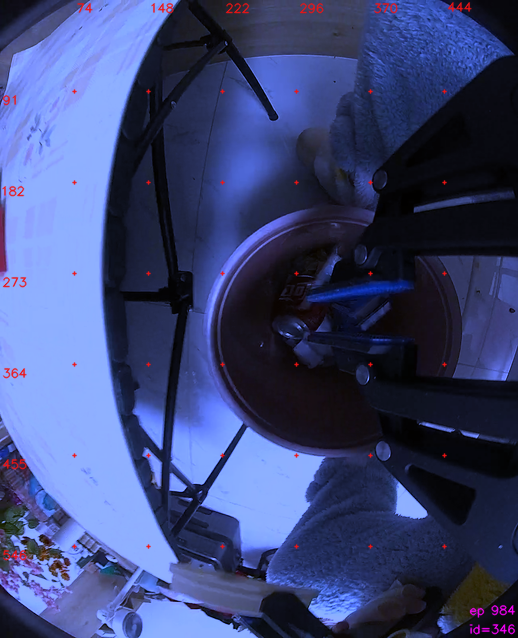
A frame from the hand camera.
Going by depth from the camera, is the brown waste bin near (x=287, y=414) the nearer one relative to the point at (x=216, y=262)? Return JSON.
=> {"estimate": true}
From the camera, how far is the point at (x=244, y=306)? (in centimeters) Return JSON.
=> {"estimate_cm": 29.8}
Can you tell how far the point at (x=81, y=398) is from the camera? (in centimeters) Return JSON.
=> {"estimate_cm": 10.1}
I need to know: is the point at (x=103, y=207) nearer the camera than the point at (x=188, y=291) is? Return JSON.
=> {"estimate": true}
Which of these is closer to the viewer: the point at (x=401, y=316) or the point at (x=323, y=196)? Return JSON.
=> {"estimate": "point at (x=401, y=316)"}
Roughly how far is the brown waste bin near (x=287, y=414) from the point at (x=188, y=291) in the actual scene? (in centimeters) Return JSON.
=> {"estimate_cm": 19.4}
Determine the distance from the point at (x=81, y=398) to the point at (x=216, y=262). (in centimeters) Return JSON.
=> {"estimate_cm": 52.3}
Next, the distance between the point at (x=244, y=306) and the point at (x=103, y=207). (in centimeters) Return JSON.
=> {"estimate_cm": 23.4}
